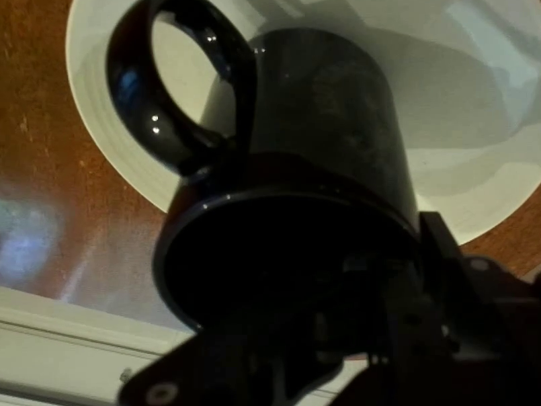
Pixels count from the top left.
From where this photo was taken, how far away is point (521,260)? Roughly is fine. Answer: The depth of point (521,260) is 321mm.
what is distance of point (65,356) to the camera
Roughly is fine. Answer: Point (65,356) appears at a camera distance of 1665mm.
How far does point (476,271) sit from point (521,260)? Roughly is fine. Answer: As the crow flies, point (521,260) to point (476,271) is 233mm.
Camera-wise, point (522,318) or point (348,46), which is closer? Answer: Depth-wise, of point (522,318) and point (348,46), the nearer is point (522,318).
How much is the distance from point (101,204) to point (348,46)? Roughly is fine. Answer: The vector from point (101,204) to point (348,46) has a length of 233mm.
